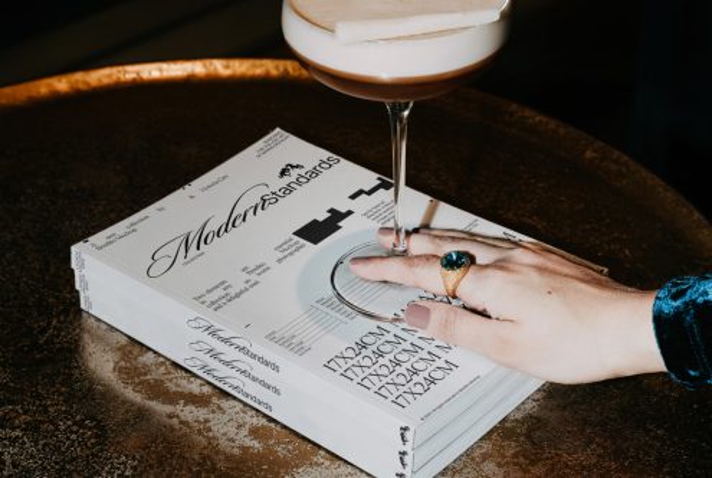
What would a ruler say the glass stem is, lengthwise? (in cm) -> Around 8.7 cm.
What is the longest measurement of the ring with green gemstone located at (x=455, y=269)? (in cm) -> Around 2.6 cm.
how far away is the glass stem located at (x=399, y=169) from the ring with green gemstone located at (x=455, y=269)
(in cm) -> Around 7.2 cm.
